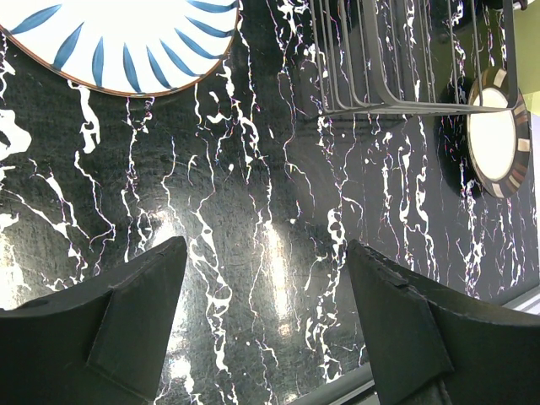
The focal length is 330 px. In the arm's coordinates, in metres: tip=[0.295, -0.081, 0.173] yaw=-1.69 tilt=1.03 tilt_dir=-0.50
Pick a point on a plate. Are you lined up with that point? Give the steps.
Plate: pixel (143, 48)
Going straight down, the gripper lands at: (170, 234)
Error right in the image ≈ -0.030 m
Error up in the image ≈ 0.155 m
Image right, in the arm's axes = (cos(yaw), sin(yaw)) = (cos(-1.69), sin(-1.69)) = (-0.119, -0.993)
Image up, in the arm's axes = (-sin(yaw), cos(yaw)) = (0.993, -0.119)
Move = error right × image right + error up × image up = -0.030 × (-0.119, -0.993) + 0.155 × (0.993, -0.119) = (0.157, 0.011) m
New position = tip + move = (0.295, -0.081) + (0.157, 0.011) = (0.452, -0.070) m
Distance to move = √(0.157² + 0.011²) = 0.157 m
Lined up (within 0.02 m)? 0.157 ≥ 0.02, so no
